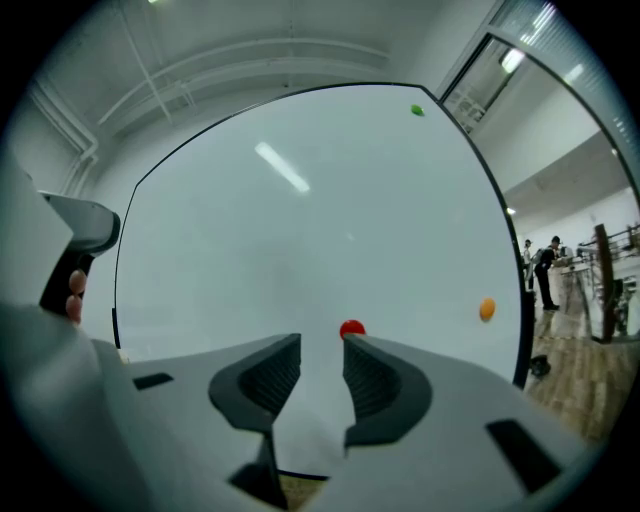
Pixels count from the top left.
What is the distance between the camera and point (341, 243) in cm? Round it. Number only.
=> 19
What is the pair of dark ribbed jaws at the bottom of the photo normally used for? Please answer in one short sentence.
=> They are normally used for gripping and holding objects.
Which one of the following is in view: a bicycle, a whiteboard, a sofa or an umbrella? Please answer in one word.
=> Whiteboard
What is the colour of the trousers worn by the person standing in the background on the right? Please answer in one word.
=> Black
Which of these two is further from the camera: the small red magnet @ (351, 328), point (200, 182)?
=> point (200, 182)
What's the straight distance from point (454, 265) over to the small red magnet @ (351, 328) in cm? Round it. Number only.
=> 16
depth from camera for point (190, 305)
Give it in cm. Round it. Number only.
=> 21
